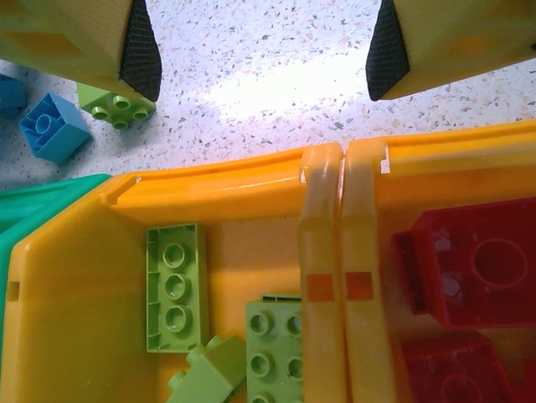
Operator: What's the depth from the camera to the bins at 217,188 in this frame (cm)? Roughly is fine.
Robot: 14 cm.
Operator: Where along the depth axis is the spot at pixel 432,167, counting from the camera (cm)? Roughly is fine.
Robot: 11 cm.
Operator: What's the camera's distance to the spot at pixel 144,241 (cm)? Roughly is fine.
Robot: 18 cm.
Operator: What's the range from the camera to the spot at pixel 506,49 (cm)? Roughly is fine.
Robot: 6 cm.
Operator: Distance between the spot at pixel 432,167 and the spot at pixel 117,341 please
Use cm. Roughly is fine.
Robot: 16 cm.
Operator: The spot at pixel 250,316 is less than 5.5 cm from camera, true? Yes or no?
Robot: No.
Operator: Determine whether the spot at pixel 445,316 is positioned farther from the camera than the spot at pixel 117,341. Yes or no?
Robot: No.
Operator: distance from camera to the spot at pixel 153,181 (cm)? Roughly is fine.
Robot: 16 cm.
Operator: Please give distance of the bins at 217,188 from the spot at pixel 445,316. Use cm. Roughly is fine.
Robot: 9 cm.
